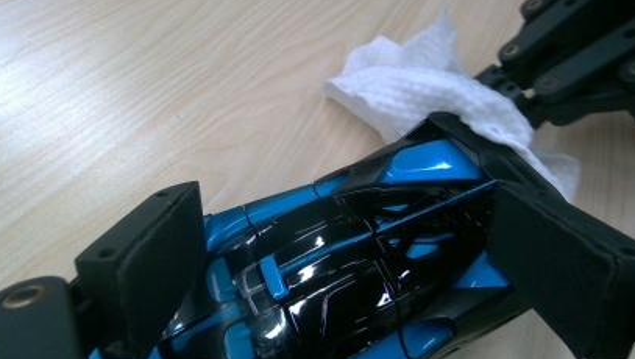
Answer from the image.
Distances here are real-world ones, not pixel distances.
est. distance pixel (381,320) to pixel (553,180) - 0.066 m
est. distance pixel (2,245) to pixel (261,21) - 0.191 m
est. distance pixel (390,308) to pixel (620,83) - 0.095 m
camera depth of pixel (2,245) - 0.125 m
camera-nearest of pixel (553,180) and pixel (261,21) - Pixel (553,180)
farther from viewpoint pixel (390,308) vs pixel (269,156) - Pixel (269,156)
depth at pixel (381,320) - 0.083 m
